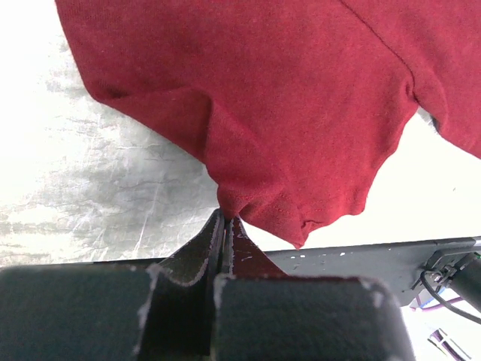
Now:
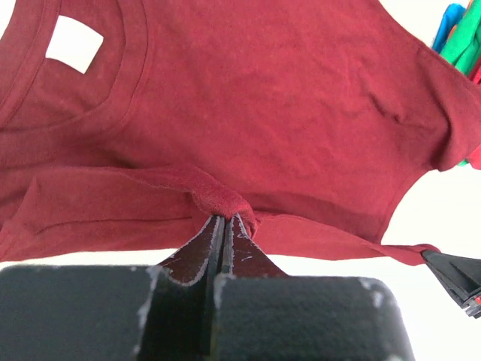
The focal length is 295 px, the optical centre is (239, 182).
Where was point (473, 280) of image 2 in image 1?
out of view
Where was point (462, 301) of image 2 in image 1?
out of view
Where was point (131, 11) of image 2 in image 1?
out of view
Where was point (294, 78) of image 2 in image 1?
out of view
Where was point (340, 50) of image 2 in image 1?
out of view
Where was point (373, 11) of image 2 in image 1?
out of view
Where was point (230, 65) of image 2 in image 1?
out of view
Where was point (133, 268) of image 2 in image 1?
on the gripper
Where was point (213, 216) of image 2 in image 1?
on the gripper
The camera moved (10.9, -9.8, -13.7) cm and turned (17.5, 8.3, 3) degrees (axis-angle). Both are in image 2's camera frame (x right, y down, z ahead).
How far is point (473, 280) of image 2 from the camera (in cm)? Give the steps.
In image 1: out of view, so can't triangulate
Estimated depth: about 39.7 cm
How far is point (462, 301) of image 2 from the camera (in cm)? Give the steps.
In image 1: out of view, so can't triangulate
Estimated depth: about 39.9 cm
